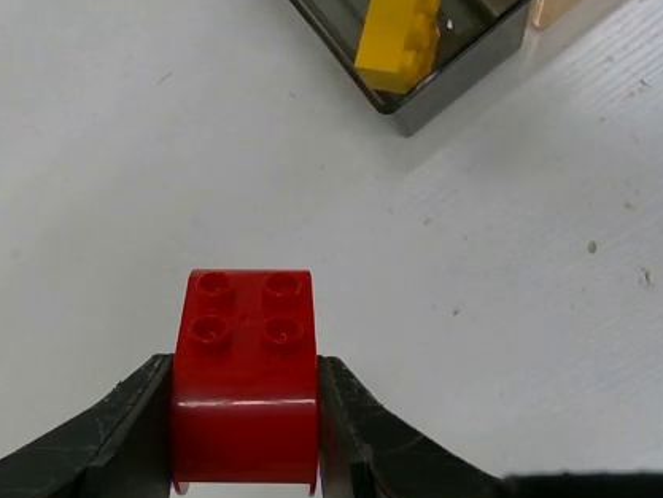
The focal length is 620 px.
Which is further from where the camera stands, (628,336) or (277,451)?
(628,336)

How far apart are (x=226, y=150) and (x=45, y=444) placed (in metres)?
0.28

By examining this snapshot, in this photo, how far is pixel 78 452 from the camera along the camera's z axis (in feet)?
0.27

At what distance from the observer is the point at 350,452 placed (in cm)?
8.5

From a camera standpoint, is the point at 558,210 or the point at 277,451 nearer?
the point at 277,451

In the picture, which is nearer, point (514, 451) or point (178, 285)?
point (514, 451)

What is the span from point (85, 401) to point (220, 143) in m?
0.18

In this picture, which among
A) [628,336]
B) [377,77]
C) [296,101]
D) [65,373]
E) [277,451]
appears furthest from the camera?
[65,373]

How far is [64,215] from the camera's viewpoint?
0.38 metres

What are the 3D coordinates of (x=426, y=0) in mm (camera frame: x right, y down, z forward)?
(40, -106, 280)

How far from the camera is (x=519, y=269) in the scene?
1.038 feet

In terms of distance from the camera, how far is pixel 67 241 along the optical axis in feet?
1.24

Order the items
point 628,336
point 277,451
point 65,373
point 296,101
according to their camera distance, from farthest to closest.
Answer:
point 65,373 > point 296,101 > point 628,336 > point 277,451

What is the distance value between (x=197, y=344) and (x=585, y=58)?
0.26 meters

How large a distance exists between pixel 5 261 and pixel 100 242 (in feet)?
0.24

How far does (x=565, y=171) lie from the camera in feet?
1.03

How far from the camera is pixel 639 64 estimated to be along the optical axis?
311 mm

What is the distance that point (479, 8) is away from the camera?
329mm

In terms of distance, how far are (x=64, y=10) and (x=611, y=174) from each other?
333mm

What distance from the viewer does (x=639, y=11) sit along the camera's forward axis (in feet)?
1.03

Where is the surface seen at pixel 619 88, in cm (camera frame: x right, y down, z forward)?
(13.4, -7.5, 31.2)

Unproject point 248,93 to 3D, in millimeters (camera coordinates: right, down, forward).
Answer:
(-47, -88, 357)

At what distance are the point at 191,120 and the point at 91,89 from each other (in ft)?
0.24
